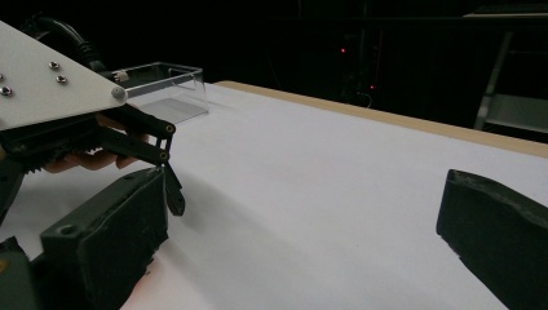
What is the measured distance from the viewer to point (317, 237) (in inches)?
9.22

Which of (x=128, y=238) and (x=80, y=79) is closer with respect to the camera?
(x=128, y=238)

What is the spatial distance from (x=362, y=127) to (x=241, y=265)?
286 mm

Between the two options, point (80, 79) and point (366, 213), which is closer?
point (80, 79)

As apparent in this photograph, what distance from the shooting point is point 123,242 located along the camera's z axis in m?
0.07

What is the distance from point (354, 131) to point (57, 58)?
1.147ft

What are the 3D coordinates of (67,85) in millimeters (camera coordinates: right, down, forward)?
(-109, -36, 147)

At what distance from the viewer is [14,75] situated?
0.13 m

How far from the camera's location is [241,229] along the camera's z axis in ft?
0.81

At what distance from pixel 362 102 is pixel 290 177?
1.57 meters

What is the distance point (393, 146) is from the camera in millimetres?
359

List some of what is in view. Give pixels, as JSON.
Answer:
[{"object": "clear plastic tray", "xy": [164, 83]}]

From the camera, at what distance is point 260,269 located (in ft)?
0.69

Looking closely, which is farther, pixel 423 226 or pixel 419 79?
pixel 419 79

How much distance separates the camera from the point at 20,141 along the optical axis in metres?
0.16

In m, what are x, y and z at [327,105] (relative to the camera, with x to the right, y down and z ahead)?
(0.106, -0.097, 0.552)

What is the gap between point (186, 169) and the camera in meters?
0.34

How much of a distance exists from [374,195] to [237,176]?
149mm
